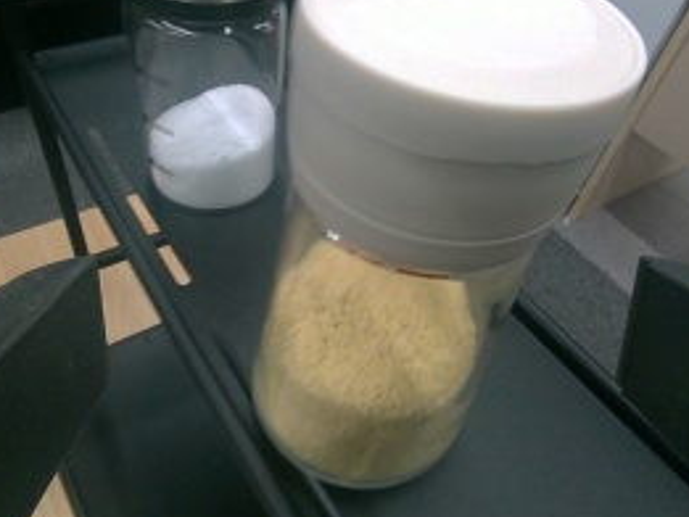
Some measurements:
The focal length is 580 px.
Q1. For point 650,35 and point 677,191, which is farther from the camera?
A1. Point 677,191.

Q2. Please determine how far apart point 677,191 and point 151,515 are.
A2. 2.29 metres.

Q3. How far is point 159,383 located from point 117,309?
A3. 0.10 metres.

Q4. Could you estimate how far point 151,515 is from the camera?
A4. 0.42 metres.

Q5. Distance of point 666,77 from the lens?
A5. 1.73 metres.

Q6. How long would a straight line from point 576,280 to point 666,77 be?
A6. 0.67 metres.

